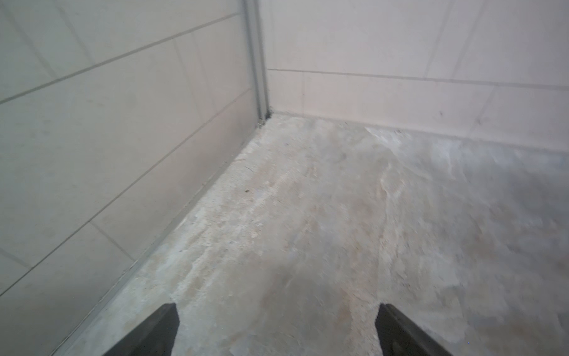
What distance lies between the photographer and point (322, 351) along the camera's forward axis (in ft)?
0.560

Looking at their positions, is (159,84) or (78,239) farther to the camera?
(159,84)

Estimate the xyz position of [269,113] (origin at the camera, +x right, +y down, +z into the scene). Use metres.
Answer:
(-0.036, -0.137, 0.499)

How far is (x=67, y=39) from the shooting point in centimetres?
18.2

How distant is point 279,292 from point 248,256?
5.3 cm

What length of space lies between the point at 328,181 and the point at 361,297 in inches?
6.10

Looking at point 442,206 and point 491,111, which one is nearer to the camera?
point 442,206

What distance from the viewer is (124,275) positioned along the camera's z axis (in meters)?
0.255

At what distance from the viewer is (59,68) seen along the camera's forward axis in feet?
0.589

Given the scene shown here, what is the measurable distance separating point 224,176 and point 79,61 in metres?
0.202

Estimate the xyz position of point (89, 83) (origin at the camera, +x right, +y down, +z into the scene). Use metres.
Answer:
(-0.185, -0.083, 0.200)

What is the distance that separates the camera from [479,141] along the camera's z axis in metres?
0.363

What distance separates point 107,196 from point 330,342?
0.884ft

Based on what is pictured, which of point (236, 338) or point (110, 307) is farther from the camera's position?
point (110, 307)

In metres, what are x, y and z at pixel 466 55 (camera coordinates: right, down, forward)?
(0.268, -0.168, 0.337)

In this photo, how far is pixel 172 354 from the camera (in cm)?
17.4

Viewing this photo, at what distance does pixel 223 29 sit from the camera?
34.2cm

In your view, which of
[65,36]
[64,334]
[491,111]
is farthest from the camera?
[491,111]

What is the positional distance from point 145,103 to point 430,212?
0.368 m

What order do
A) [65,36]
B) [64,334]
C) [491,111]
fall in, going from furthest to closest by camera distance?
[491,111]
[64,334]
[65,36]

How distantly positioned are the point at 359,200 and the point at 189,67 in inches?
11.43

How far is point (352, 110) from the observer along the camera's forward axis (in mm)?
450

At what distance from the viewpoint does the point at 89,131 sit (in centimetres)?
20.5
